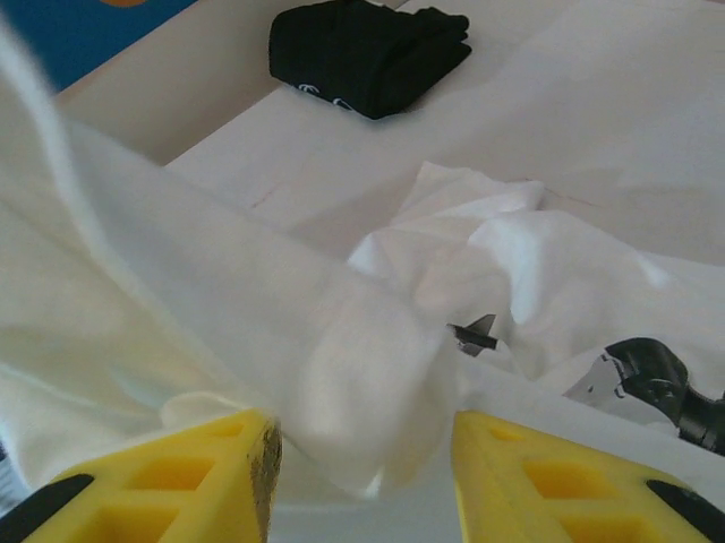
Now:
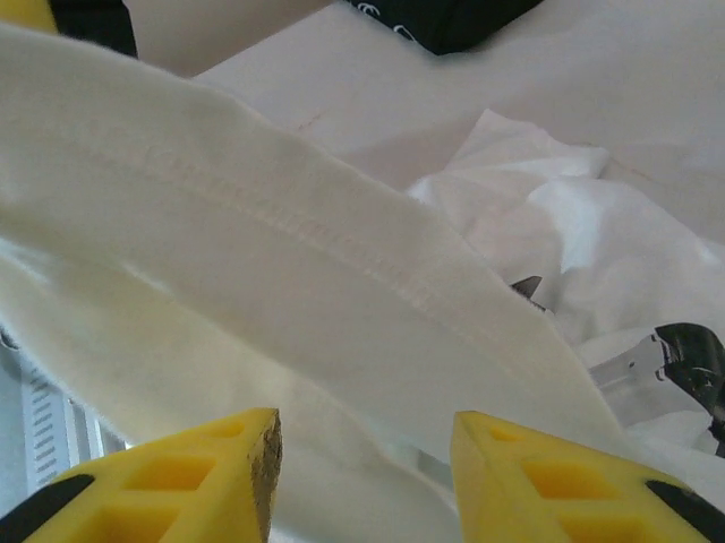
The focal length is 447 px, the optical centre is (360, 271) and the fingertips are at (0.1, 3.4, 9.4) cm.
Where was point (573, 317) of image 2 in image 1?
[527, 350]
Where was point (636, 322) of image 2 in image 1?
[588, 346]
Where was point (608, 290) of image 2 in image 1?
[557, 317]
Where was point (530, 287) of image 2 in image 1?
[486, 326]
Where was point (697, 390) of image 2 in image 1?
[660, 401]
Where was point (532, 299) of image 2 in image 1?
[490, 336]
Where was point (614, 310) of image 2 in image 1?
[566, 337]
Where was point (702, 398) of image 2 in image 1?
[666, 409]
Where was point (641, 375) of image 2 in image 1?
[601, 396]
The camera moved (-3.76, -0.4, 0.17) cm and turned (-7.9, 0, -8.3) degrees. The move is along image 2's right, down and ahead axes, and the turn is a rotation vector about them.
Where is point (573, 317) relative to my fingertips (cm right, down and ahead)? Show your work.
Same point in image 1: (527, 350)
Lens distortion: small
Without the rotation = (527, 350) rotated by (7.9, 0, 8.3) degrees = (515, 311)
Shift in x = 515 - 573 = -58 px
Pixels from centre = 515 - 360 = 155 px
Depth = (focal length × move right - pixels from centre × move ahead) / shift = (447 × (-3.76) - 155 × 0.17) / (-58) = (-1680.72 - 26.35) / (-58) = -1707.07 / (-58) = 29.4 cm
Right of the camera = (x - centre x) × depth / focal length = (573 - 360) × 29.4 / 447 = 14.0 cm
Down from the camera = (y - centre y) × depth / focal length = (317 - 271) × 29.4 / 447 = 3.0 cm
From the fingertips = (right, down, depth) - fingertips = (14.0, 3.0, 29.4) - (0.1, 3.4, 9.4) = (13.9, -0.4, 20.0) cm
Is that point where the fingertips would close? no
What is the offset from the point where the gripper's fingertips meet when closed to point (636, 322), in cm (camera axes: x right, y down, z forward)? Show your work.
Same point in image 1: (588, 346)
Lens distortion: small
Without the rotation = (588, 346) rotated by (7.9, 0, 8.3) degrees = (575, 315)
Shift in x = 575 - 636 = -61 px
Pixels from centre = 575 - 360 = 215 px
Depth = (focal length × move right - pixels from centre × move ahead) / shift = (447 × (-3.76) - 215 × 0.17) / (-61) = (-1680.72 - 36.55) / (-61) = -1717.27 / (-61) = 28.2 cm
Right of the camera ≈ 17.6 cm
Down from the camera ≈ 3.3 cm
From the fingertips = (right, down, depth) - fingertips = (17.6, 3.3, 28.2) - (0.1, 3.4, 9.4) = (17.5, -0.1, 18.8) cm
Is that point where the fingertips would close? no
